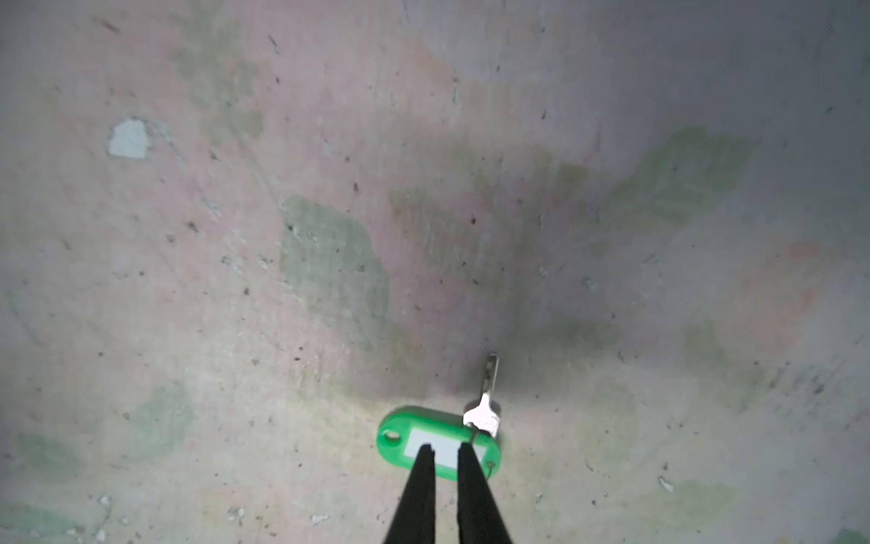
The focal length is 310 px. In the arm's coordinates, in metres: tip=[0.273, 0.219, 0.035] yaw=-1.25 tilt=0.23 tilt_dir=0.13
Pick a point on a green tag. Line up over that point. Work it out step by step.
Green tag: pixel (422, 416)
Where the gripper would land: (436, 411)
Offset right in the picture ≈ -0.006 m
Offset up in the picture ≈ -0.001 m
Picture right, in the arm's axes = (cos(yaw), sin(yaw)) = (cos(-1.25), sin(-1.25)) = (0.315, -0.949)
Picture up, in the arm's axes = (-sin(yaw), cos(yaw)) = (0.949, 0.315)
Move = offset right × picture right + offset up × picture up = -0.006 × (0.315, -0.949) + (-0.001) × (0.949, 0.315) = (-0.003, 0.005) m
Goal = tip + move = (0.273, 0.219) + (-0.003, 0.005) = (0.270, 0.224) m
Distance to move = √((-0.003)² + 0.005²) = 0.006 m
Lined up before the move (within 0.02 m)? 0.006 < 0.02, so yes
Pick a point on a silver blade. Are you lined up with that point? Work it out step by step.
Silver blade: pixel (491, 377)
Where the gripper would land: (436, 411)
Offset right in the picture ≈ 0.020 m
Offset up in the picture ≈ 0.012 m
Picture right, in the arm's axes = (cos(yaw), sin(yaw)) = (cos(-1.25), sin(-1.25)) = (0.315, -0.949)
Picture up, in the arm's axes = (-sin(yaw), cos(yaw)) = (0.949, 0.315)
Move = offset right × picture right + offset up × picture up = 0.020 × (0.315, -0.949) + 0.012 × (0.949, 0.315) = (0.018, -0.015) m
Goal = tip + move = (0.273, 0.219) + (0.018, -0.015) = (0.291, 0.204) m
Distance to move = √(0.018² + (-0.015)²) = 0.023 m
Lined up (within 0.02 m)? 0.023 ≥ 0.02, so no
